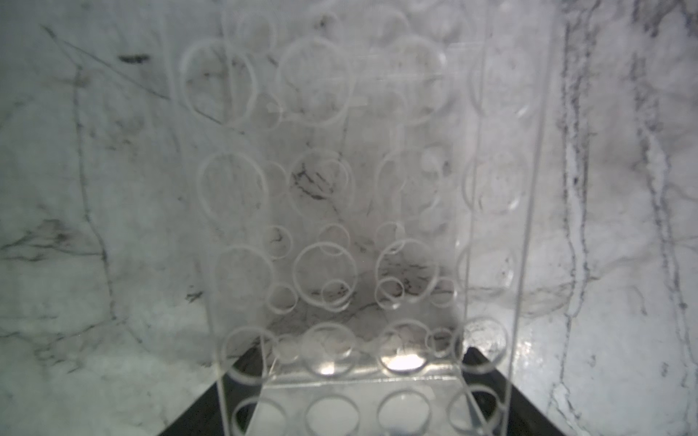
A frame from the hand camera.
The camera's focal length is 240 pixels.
Q1. Say the depth of the spot at pixel (193, 154).
A1. 0.080 m or so.

Q2. What's the camera depth reading for the spot at pixel (321, 188)?
A2. I'd say 0.084 m.

Q3. Depth to the spot at pixel (453, 175), please.
A3. That's 0.085 m.

